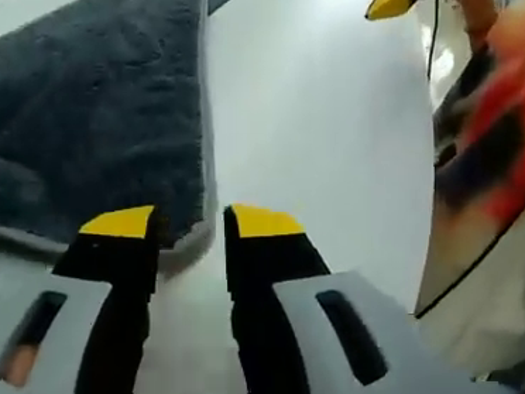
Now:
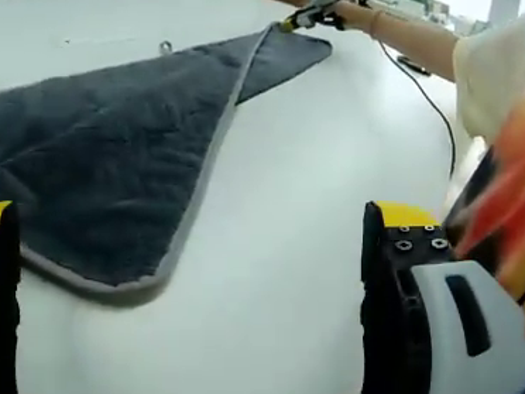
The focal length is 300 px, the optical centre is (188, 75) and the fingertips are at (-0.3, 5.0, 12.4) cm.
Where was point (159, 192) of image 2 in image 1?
[167, 126]
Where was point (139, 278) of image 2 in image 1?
[191, 229]
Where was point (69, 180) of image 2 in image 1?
[66, 143]
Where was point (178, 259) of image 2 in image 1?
[216, 193]
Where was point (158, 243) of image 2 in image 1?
[190, 183]
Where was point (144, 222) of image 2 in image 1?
[164, 165]
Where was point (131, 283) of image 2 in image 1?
[186, 236]
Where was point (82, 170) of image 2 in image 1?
[75, 126]
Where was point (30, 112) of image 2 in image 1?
out of view
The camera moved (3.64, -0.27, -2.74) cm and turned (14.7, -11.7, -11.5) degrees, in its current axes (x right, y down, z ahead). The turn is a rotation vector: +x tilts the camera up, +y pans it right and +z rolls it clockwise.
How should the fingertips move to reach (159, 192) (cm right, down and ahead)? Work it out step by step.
In image 1: (167, 126)
Lens distortion: small
Corrected for the turn = (167, 126) rotated by (-14.7, 11.7, 11.5) degrees = (210, 211)
Disparity in x = 210 − 159 = 51 px
Pixels from centre = 210 − 188 = 22 px
Depth = (focal length × move right − pixels from centre × move ahead) / disparity = (300 × 3.64 − 22 × (-2.74)) / 51 = (1092 − (-60.28)) / 51 = 1152.28 / 51 = 22.6 cm
Right of the camera ≈ -2.2 cm
Down from the camera ≈ 9.3 cm
From the fingertips = (right, down, depth) − fingertips = (-2.2, 9.3, 22.6) − (-0.3, 5.0, 12.4) = (-1.9, 4.3, 10.2) cm
Between the fingers? no
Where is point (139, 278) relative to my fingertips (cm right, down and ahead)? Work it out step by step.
In image 1: (191, 229)
Lens distortion: too large to triangulate
Estimated depth ≈ 14.7 cm
Right of the camera ≈ -2.9 cm
Down from the camera ≈ 12.1 cm
From the fingertips = (right, down, depth) − fingertips = (-2.9, 12.1, 14.7) − (-0.3, 5.0, 12.4) = (-2.6, 7.1, 2.3) cm
Between the fingers? no
